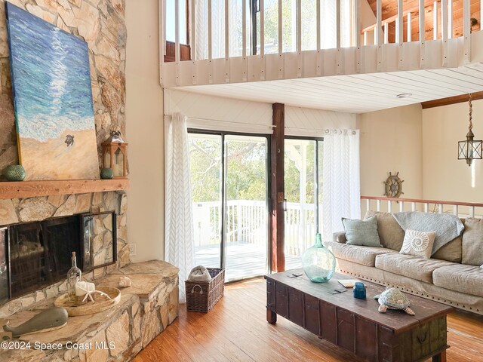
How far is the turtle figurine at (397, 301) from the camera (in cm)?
235.7
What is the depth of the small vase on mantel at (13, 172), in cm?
219.9
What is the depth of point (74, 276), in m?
2.543
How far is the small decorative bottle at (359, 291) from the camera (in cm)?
260.5
